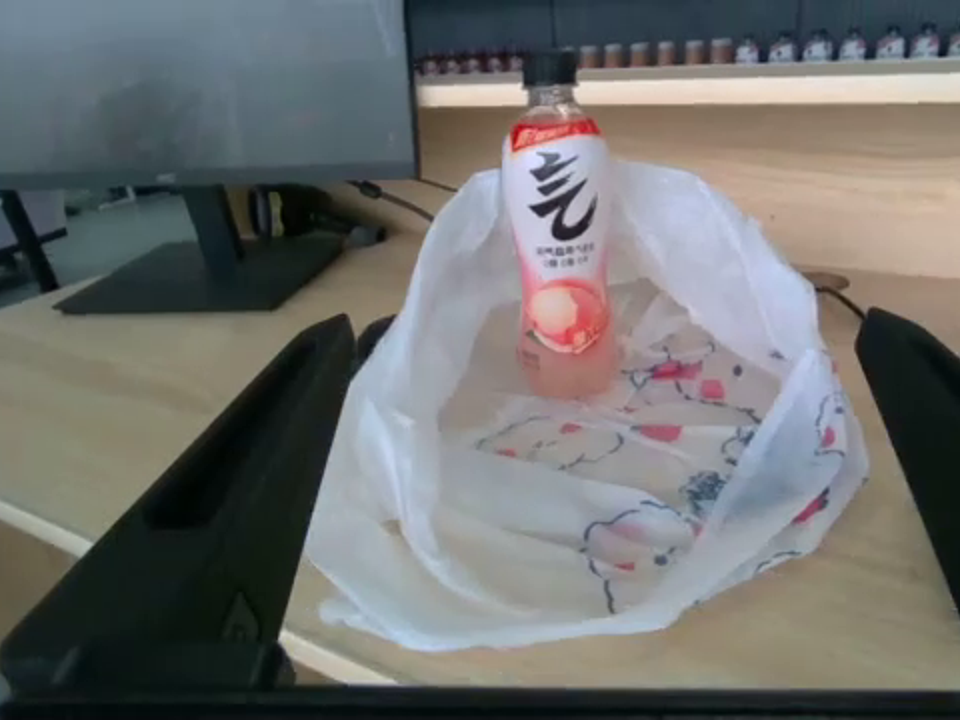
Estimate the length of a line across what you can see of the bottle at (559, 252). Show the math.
True size ≈ 22.0 cm
Endpoints: (550, 52), (567, 397)
Size in pixels = √((567 − 550)² + (397 − 52)²) = 345 px
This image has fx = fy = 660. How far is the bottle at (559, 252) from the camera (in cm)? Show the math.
Depth = focal length × true size / size in pixels = 660 × 22.0 / 345 = 42.1 cm
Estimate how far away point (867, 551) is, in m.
0.317
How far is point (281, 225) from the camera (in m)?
0.816
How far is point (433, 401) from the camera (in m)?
0.404
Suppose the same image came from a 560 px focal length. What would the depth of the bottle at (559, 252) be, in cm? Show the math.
Depth = focal length × true size / size in pixels = 560 × 22.0 / 345 = 35.7 cm
